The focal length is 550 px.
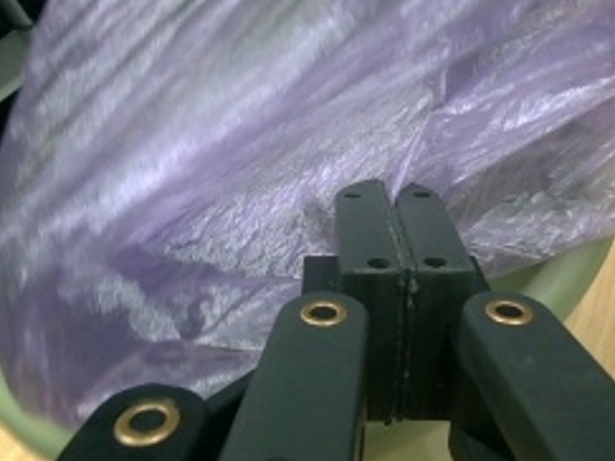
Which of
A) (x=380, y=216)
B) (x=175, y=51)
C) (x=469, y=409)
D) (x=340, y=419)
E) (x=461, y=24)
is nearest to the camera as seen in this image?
(x=340, y=419)

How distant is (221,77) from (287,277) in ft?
0.221

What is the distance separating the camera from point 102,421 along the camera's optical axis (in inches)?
2.39

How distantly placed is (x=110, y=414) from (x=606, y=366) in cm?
30.6

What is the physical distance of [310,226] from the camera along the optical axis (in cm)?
14.1

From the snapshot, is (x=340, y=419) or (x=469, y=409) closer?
(x=340, y=419)

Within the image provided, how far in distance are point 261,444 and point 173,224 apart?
0.110m

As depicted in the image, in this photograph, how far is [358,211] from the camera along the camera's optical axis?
0.105 metres

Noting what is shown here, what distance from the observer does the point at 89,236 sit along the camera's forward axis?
159mm

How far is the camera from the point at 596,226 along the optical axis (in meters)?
0.130

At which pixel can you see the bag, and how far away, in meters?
(310, 107), 0.157 meters

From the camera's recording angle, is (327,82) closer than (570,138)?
No

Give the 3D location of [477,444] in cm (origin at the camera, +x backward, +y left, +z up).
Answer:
(-7.7, -2.4, -3.0)

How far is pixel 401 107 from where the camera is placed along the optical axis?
148 millimetres

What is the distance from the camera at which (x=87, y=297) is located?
153mm

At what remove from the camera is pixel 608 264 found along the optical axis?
339 mm

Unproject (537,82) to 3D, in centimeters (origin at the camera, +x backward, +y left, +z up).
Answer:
(-13.8, -6.0, 3.9)
